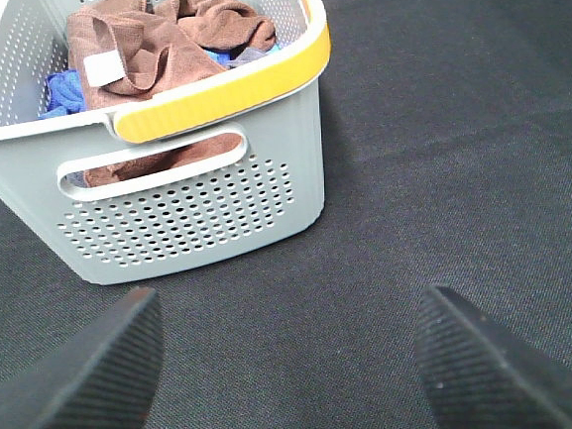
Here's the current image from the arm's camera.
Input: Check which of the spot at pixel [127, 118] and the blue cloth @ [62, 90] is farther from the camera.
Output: the blue cloth @ [62, 90]
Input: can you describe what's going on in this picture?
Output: a light grey plastic basket with small holes and a yellow handle sits on a dark fabric-like surface. it's holding some crumpled brown and blue cloths. two blurry dark gripper fingers poke in at the bottom of the view.
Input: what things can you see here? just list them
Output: basket, brown cloths, blue cloths, dark surface, gripper fingers
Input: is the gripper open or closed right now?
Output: open
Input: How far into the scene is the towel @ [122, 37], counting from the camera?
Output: 47.8 cm
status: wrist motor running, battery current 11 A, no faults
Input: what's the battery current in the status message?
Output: 11 A
